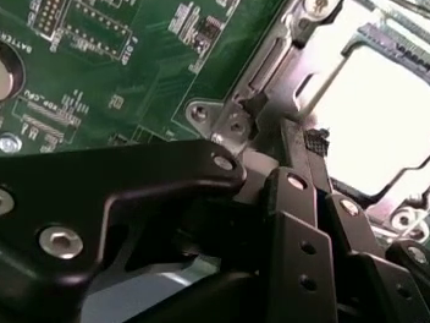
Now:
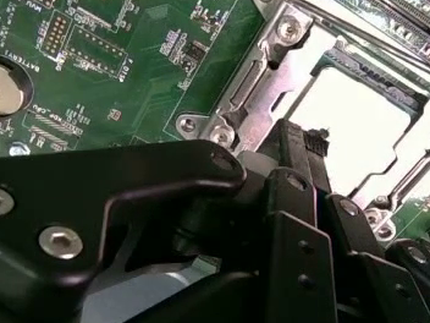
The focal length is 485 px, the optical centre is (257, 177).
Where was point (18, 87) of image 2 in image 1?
[8, 70]
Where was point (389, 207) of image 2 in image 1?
[423, 206]
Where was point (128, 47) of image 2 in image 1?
[133, 23]
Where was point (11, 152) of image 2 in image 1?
[1, 145]
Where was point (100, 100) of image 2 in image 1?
[101, 86]
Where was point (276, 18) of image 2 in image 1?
out of view
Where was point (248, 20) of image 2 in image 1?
out of view
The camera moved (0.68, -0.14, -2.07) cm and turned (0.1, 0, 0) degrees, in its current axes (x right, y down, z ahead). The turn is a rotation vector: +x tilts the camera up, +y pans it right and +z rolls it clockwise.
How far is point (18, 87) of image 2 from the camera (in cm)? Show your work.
Same point in image 1: (8, 70)
Lens distortion: small
With the camera's turn undone = (8, 70) rotated by (-0.1, 0, 0) degrees = (8, 71)
Disparity in y = 71 - 87 = -16 px
Pixels from centre = 71 - 177 = -106 px
Depth = (focal length * move down - pixels from centre * move ahead) / disparity = (485 * (-0.14) - (-106) * (-2.07)) / (-16) = (-67.9 - 219.42) / (-16) = -287.32 / (-16) = 18.0 cm
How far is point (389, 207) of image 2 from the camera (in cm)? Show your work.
Same point in image 1: (423, 206)
Lens distortion: small
With the camera's turn undone = (423, 206) rotated by (-0.1, 0, 0) degrees = (423, 207)
Disparity in x = 423 - 389 = 34 px
Pixels from centre = 423 - 257 = 166 px
Depth = (focal length * move right - pixels from centre * move ahead) / disparity = (485 * 0.68 - 166 * (-2.07)) / 34 = (329.8 - (-343.62)) / 34 = 673.42 / 34 = 19.8 cm
